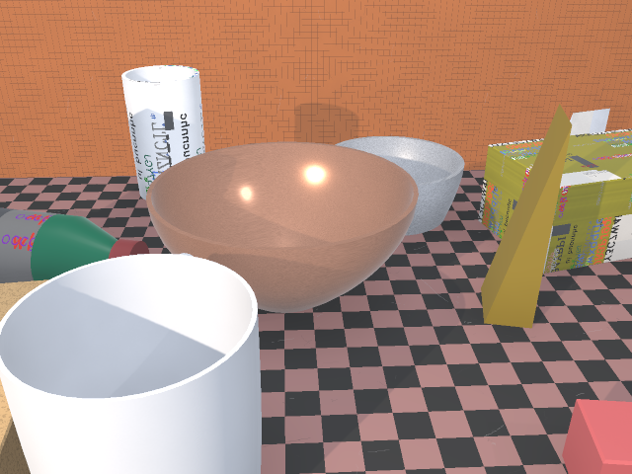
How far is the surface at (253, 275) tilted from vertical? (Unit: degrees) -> 19
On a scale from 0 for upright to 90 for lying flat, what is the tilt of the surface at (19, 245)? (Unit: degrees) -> 40
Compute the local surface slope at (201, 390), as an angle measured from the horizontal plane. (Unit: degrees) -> 90
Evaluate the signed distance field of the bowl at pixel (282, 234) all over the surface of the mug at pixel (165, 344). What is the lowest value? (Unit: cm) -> 1.0
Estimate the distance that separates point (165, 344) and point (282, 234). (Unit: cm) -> 17.6
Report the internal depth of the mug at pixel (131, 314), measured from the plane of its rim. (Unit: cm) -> 8.8
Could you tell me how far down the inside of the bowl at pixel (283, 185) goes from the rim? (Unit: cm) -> 7.1
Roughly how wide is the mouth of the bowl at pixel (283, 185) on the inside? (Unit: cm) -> 15.8
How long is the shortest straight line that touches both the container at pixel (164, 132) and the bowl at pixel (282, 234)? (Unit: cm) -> 8.4
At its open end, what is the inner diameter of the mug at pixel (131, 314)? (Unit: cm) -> 8.8
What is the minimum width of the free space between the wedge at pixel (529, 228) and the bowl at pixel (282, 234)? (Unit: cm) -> 6.0
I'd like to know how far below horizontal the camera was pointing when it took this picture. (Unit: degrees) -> 28
